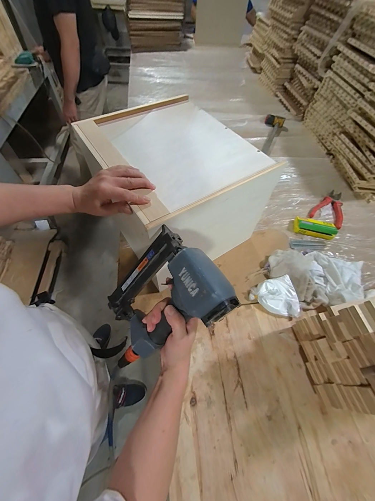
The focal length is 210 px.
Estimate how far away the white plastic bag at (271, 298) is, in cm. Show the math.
Opposite edges: (249, 297), (297, 297)
True span across the line of sight ≈ 12.9 cm
Span in pixels = 297 - 249 = 48 px
Depth = focal length * true span / span in pixels = 210 * 12.9 / 48 = 56.4 cm
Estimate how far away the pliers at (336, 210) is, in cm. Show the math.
Opposite edges: (339, 193), (339, 229)
True span across the line of sight ≈ 13.5 cm
Span in pixels = 229 - 193 = 36 px
Depth = focal length * true span / span in pixels = 210 * 13.5 / 36 = 78.8 cm
